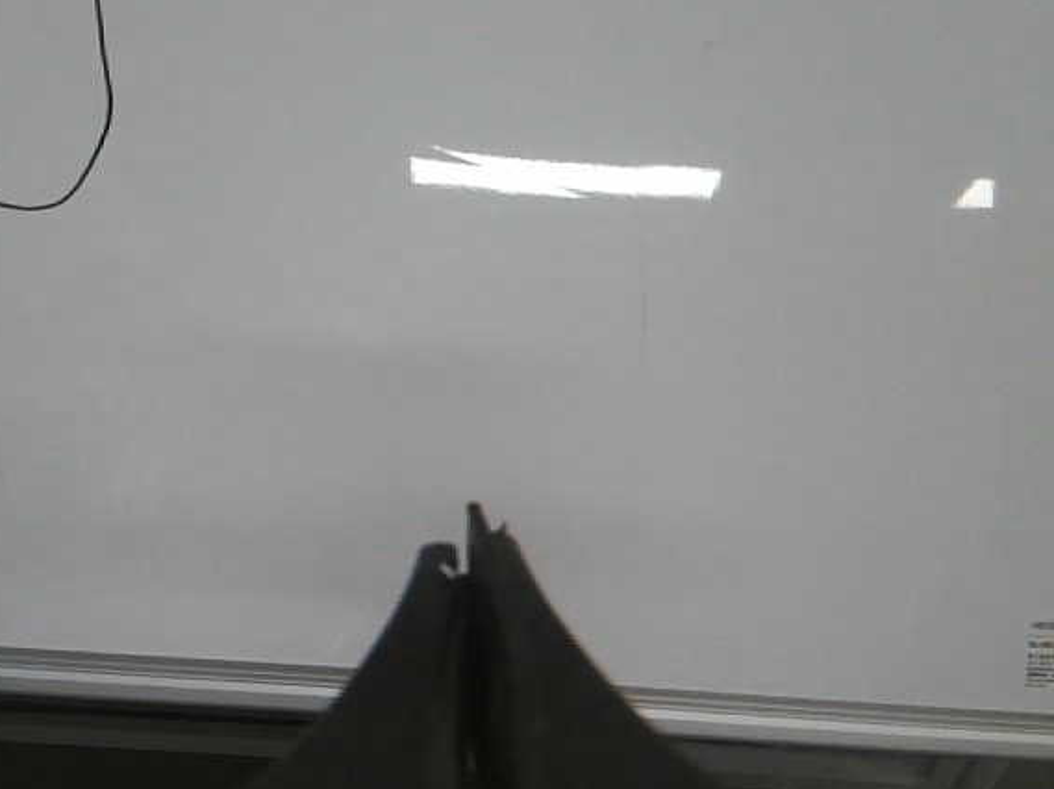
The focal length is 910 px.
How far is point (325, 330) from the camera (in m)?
0.347
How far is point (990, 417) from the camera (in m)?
0.346
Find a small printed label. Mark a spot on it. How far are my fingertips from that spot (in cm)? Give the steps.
Where the fingertips would meet: pixel (478, 610), depth ≈ 11.7 cm
Small printed label: pixel (1040, 645), depth ≈ 37.3 cm
Ahead = object depth - fingertip depth = 37.3 - 11.7 = 25.6 cm
Right of the fingertips ≈ 23.4 cm
Down from the fingertips ≈ 8.4 cm
Straight-line distance = sqrt(ahead^2 + right^2 + down^2) = sqrt(25.6^2 + 23.4^2 + 8.4^2) = 35.7 cm
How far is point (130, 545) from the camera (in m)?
0.364
